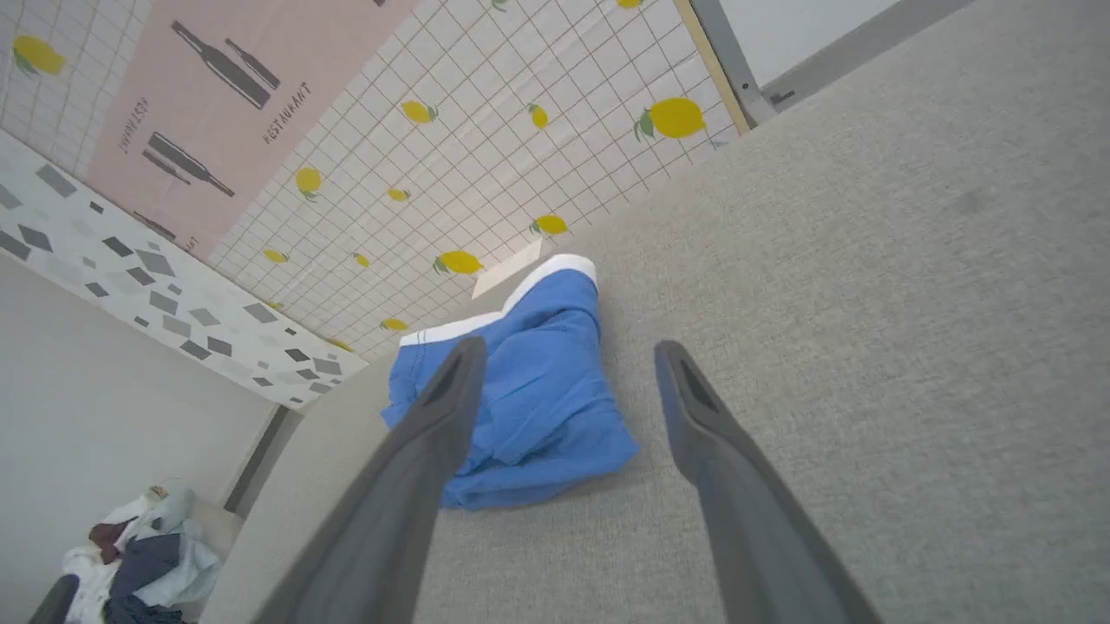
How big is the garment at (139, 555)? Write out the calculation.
True size ≈ 12.5 cm
Edge pixels: (131, 541), (154, 580)
Size in the image = √((154 - 131)² + (580 - 541)²) = 45 px
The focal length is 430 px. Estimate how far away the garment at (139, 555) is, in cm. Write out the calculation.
Depth = focal length · true size / size in the image = 430 · 12.5 / 45 = 119.4 cm
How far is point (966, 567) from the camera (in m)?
0.118
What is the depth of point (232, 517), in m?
1.457
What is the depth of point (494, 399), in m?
0.210
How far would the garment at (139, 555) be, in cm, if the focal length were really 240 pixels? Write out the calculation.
Depth = focal length · true size / size in the image = 240 · 12.5 / 45 = 66.7 cm
